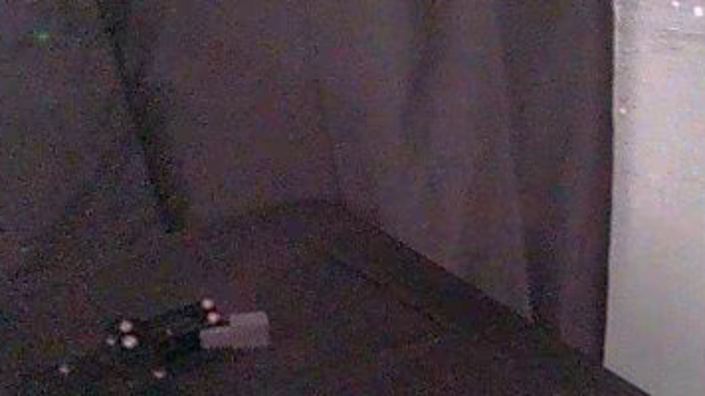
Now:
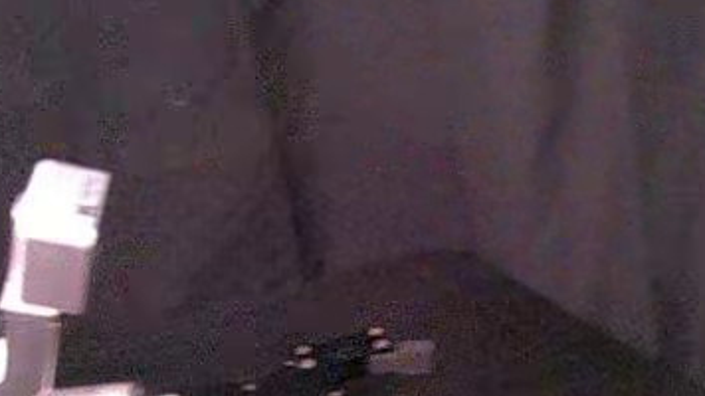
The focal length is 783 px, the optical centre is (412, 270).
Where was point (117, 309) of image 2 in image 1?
out of view
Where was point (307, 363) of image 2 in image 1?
[129, 341]
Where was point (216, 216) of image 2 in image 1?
[59, 169]
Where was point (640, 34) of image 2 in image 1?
out of view
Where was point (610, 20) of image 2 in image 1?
out of view
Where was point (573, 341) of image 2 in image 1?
[436, 297]
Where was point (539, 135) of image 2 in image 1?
[408, 81]
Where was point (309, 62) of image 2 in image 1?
[156, 0]
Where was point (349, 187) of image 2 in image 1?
[207, 135]
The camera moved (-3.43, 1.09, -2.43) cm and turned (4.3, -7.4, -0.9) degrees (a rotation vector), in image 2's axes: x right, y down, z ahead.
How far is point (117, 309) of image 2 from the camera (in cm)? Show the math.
In image 1: out of view, so can't triangulate
Depth ≈ 80.2 cm
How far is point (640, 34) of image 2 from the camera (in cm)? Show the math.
In image 1: out of view, so can't triangulate
Depth ≈ 81.8 cm
